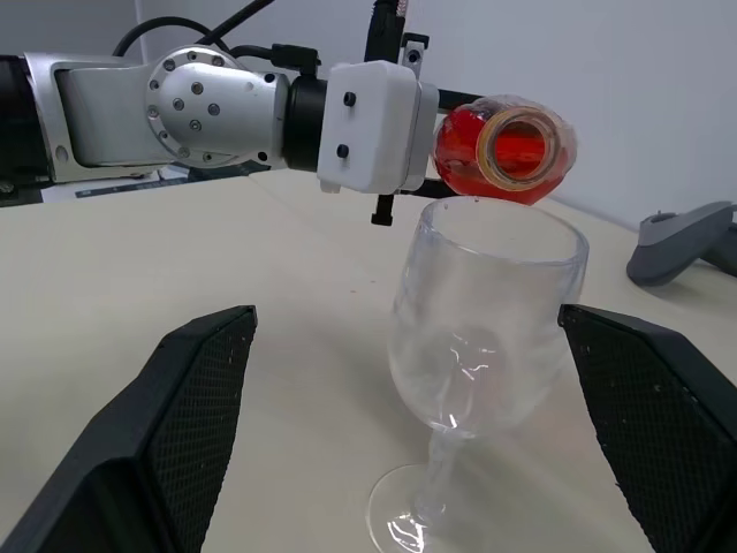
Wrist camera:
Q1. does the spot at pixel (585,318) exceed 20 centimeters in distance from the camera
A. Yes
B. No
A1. B.

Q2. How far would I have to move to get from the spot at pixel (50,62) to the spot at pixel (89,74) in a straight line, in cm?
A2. 1.7 centimeters

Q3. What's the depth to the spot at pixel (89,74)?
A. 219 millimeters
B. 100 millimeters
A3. A.

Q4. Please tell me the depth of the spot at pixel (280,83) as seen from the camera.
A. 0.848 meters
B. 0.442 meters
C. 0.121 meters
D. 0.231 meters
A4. D.

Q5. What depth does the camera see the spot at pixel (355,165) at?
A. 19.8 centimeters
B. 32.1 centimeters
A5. A.

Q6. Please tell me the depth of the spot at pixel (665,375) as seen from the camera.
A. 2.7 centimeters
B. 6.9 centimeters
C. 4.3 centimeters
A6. B.

